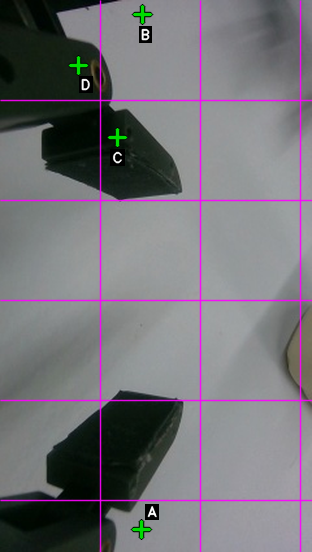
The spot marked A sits 0.140 m from the camera.
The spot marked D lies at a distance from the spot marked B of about 0.231 m.
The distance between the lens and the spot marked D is 0.060 m.
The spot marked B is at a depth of 0.224 m.
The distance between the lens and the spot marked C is 0.068 m.
